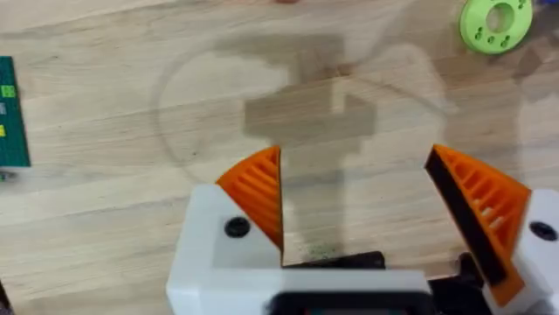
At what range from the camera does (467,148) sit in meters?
0.469
